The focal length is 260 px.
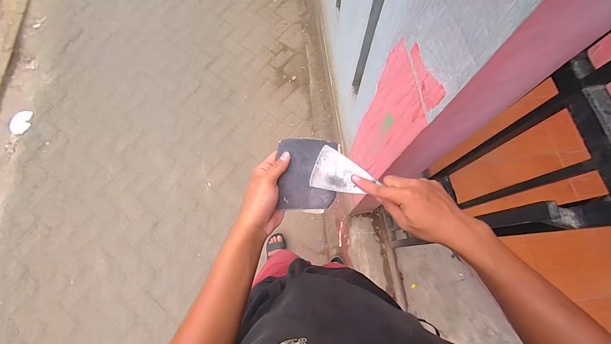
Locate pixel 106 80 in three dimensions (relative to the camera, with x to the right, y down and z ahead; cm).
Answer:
(-144.0, -65.8, 188.8)

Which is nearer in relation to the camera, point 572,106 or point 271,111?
point 572,106

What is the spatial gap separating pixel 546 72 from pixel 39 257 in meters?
2.25

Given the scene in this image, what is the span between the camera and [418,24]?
494mm

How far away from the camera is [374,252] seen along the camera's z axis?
1494 millimetres

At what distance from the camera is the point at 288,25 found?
202.3 cm

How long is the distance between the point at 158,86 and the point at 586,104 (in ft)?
7.11

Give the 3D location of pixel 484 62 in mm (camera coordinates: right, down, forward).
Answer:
(238, -145, 347)

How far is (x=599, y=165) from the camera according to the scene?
0.38 meters

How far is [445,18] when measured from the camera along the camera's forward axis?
41.1 centimetres

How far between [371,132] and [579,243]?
148.2 cm

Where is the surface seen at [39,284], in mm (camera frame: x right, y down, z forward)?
(-1441, 612, 1415)

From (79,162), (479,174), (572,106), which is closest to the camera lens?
(572,106)

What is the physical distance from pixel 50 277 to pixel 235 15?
2.12m

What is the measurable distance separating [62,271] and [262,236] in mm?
1714

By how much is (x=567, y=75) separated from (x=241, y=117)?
1649 millimetres

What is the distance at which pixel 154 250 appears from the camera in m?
1.50

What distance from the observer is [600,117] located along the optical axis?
1.221 feet

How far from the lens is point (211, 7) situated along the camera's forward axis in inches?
82.58

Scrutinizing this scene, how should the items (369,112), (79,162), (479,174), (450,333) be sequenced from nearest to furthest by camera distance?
(369,112)
(450,333)
(79,162)
(479,174)

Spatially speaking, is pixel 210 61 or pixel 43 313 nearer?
pixel 43 313

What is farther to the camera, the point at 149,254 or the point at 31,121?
the point at 31,121

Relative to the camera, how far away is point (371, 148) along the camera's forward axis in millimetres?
909
